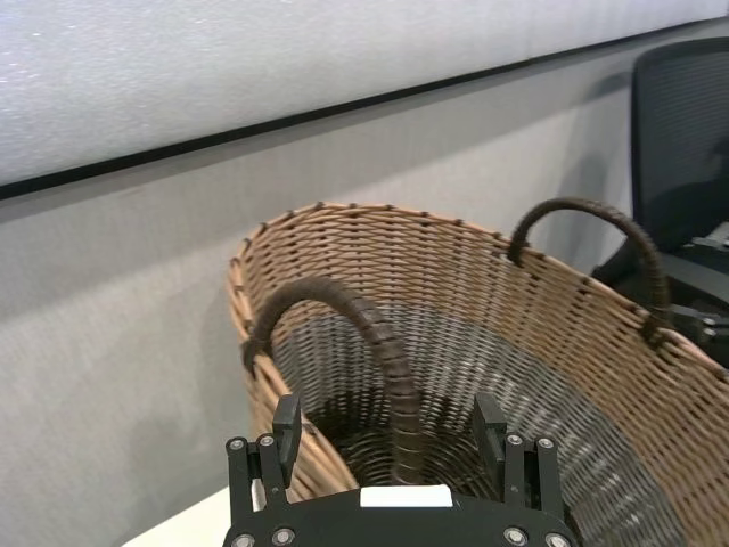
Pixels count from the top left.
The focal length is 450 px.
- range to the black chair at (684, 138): 42.3 in.
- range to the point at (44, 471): 19.7 in.
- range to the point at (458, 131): 29.5 in.
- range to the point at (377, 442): 22.3 in.
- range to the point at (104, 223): 17.2 in.
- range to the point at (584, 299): 15.2 in.
